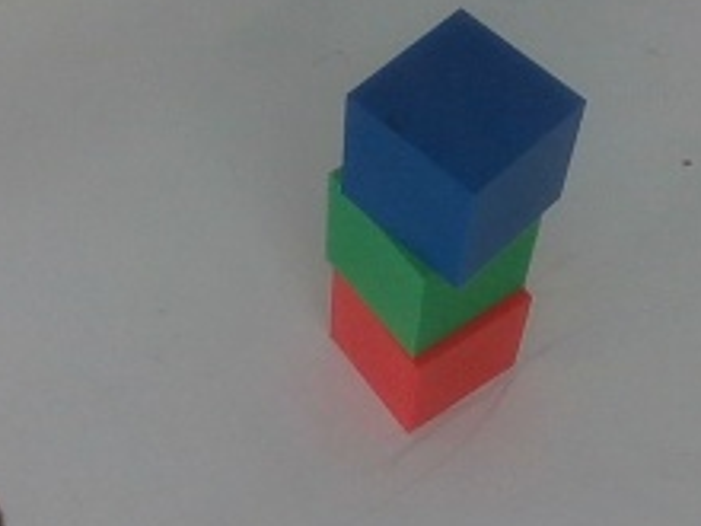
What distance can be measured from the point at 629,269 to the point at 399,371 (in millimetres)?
118

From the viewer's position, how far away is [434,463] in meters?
0.52

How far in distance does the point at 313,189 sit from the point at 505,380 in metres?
0.12

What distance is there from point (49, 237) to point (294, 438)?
13.3 cm

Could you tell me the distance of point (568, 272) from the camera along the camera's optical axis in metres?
0.57

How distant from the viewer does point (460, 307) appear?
475 millimetres

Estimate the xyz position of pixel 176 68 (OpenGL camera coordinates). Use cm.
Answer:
(-7.5, 8.4, -62.7)

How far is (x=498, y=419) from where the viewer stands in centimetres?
53.3

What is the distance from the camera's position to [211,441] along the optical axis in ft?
1.74

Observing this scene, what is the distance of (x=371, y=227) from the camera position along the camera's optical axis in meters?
0.45

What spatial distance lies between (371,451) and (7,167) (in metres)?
0.20

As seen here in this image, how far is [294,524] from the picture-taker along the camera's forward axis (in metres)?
0.51

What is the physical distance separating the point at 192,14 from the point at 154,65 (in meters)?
0.03

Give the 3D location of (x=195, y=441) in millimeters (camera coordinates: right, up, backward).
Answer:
(-56, -65, -530)

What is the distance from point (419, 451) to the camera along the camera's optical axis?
1.725ft

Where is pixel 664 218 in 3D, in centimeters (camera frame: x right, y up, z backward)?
(12.8, 1.8, -58.2)

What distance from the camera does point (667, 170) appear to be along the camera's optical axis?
595 mm
